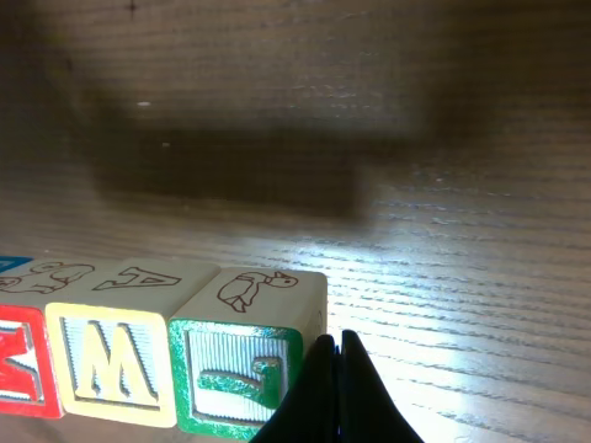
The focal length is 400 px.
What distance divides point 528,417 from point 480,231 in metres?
0.074

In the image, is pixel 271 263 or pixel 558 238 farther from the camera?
pixel 271 263

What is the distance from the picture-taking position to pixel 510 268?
13.1 centimetres

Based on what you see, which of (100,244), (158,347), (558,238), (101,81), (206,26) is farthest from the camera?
(100,244)

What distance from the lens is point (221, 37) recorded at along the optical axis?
0.146 meters

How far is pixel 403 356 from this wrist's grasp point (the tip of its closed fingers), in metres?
0.069

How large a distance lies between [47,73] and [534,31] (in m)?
0.186

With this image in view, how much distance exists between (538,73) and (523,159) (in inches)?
1.03

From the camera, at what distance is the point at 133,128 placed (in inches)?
6.59

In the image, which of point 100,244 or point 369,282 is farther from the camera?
point 100,244

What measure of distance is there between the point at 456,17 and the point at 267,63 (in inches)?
2.53

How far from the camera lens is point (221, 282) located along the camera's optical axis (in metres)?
0.104

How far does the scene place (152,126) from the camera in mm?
164

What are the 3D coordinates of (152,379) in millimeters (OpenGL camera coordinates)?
(-32, -35, -91)

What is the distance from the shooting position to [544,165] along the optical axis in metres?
0.120

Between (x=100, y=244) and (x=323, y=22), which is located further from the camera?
(x=100, y=244)

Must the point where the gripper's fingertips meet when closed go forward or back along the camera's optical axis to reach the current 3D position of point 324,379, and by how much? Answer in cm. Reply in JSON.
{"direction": "back", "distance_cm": 2.5}

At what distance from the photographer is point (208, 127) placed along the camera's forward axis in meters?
0.156

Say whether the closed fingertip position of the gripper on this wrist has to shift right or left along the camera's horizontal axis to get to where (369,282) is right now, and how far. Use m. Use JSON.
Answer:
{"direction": "right", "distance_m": 0.021}

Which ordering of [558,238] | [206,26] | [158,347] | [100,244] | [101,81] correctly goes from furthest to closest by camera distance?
[100,244]
[101,81]
[206,26]
[558,238]
[158,347]

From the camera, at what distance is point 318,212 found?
14.9 cm

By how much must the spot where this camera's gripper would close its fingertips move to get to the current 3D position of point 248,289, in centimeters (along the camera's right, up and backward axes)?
(-1.9, 1.8, -0.5)

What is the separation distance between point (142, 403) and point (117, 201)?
0.108 meters

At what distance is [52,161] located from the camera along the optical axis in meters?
0.186

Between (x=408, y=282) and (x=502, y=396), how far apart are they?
0.056m

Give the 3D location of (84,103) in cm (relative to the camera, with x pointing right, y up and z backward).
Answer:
(-8.8, 4.9, -17.3)

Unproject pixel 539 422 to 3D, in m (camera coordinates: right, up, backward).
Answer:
(0.091, -0.075, -0.140)
